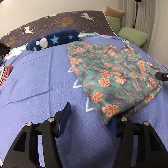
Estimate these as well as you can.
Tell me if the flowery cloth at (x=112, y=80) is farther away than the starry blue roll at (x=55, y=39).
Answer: No.
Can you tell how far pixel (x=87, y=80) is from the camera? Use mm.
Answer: Roughly 132mm.
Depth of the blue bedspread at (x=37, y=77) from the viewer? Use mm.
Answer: Roughly 189mm.
